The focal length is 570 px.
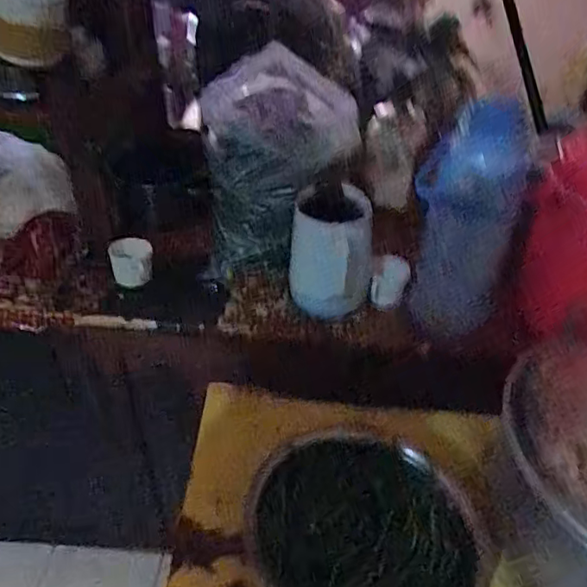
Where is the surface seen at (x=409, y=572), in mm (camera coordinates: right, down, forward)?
(135, 325, 664)

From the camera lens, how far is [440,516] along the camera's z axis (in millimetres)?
741

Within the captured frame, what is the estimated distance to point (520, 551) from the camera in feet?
2.501

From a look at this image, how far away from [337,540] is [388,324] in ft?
1.323

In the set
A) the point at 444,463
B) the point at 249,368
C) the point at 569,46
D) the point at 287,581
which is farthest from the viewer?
the point at 569,46

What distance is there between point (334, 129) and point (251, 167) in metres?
0.169

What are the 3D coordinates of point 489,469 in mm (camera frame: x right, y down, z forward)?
(279, 251, 813)

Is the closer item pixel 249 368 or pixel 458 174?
pixel 458 174

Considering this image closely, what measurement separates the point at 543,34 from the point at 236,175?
70.3 centimetres

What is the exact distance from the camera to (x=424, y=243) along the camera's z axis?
36.85 inches

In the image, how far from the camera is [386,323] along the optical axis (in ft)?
3.306

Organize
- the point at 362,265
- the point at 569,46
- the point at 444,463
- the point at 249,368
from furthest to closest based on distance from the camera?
the point at 569,46 → the point at 249,368 → the point at 362,265 → the point at 444,463

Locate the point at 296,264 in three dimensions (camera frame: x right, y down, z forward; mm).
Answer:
(5, -48, 943)

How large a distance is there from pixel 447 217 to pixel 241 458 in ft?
1.705

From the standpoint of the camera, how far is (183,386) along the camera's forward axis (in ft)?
3.608

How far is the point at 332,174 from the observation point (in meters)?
1.084

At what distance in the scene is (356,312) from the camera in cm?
100.3

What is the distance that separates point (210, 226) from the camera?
105.4cm

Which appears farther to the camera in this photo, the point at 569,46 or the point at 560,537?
the point at 569,46

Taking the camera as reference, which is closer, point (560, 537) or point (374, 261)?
point (560, 537)

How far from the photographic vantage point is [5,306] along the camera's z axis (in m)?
1.031

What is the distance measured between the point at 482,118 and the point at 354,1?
158.2cm

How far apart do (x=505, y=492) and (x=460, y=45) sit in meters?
1.691
